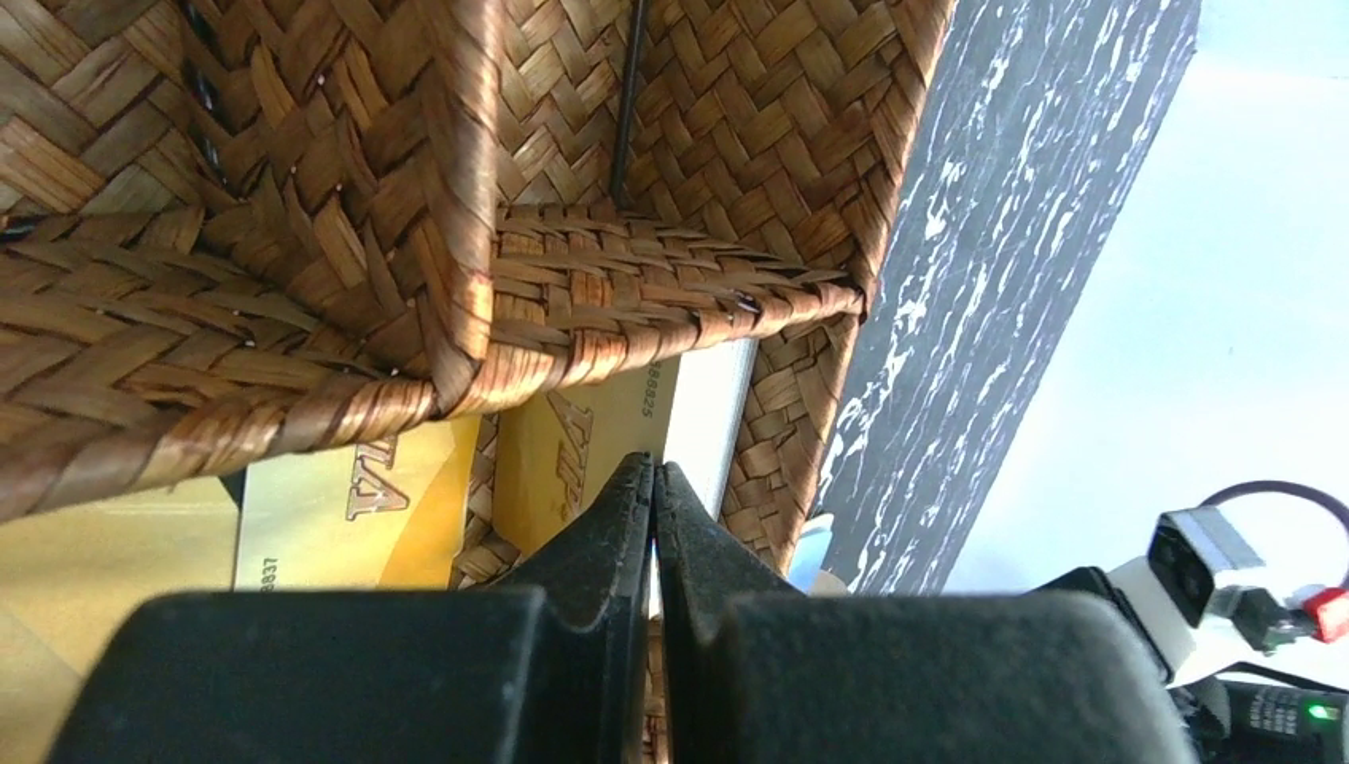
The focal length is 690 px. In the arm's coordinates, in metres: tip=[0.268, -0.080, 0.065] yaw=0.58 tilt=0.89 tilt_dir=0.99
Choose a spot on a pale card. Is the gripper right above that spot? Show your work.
Pale card: pixel (711, 406)
Where the gripper would land: (583, 431)
Offset right in the picture ≈ 0.015 m
Offset up in the picture ≈ 0.012 m
Picture right, in the arm's axes = (cos(yaw), sin(yaw)) = (cos(0.58), sin(0.58)) = (0.836, 0.548)
Picture up, in the arm's axes = (-sin(yaw), cos(yaw)) = (-0.548, 0.836)
Move = offset right * picture right + offset up * picture up = 0.015 * (0.836, 0.548) + 0.012 * (-0.548, 0.836) = (0.006, 0.018) m
New position = tip + move = (0.268, -0.080) + (0.006, 0.018) = (0.274, -0.062) m
Distance to move = sqrt(0.006^2 + 0.018^2) = 0.019 m
Lined up (within 0.02 m)? 0.019 < 0.02, so yes
